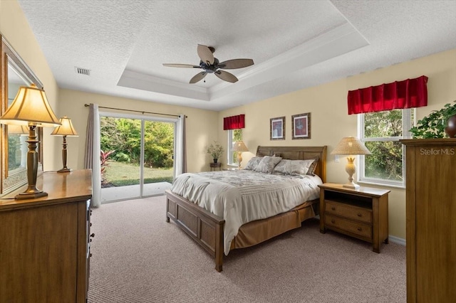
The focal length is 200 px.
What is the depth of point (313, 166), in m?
3.581
